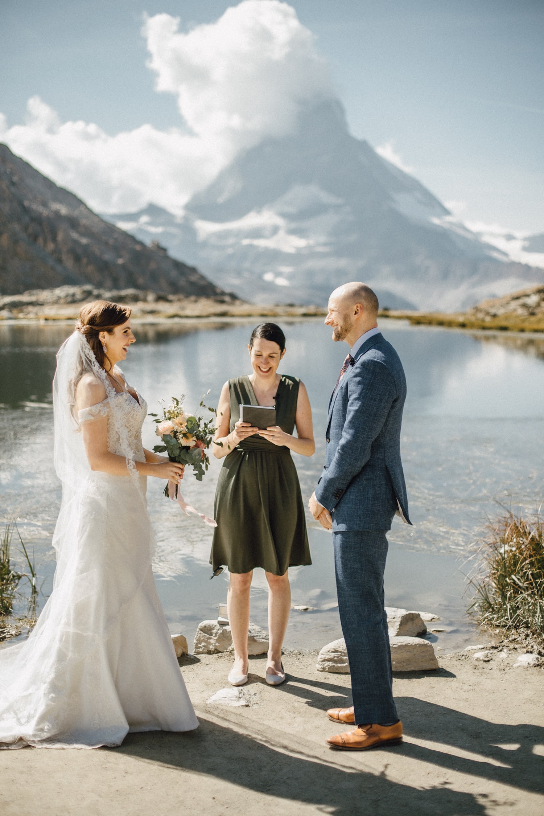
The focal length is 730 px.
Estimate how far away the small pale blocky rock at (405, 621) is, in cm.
507.4
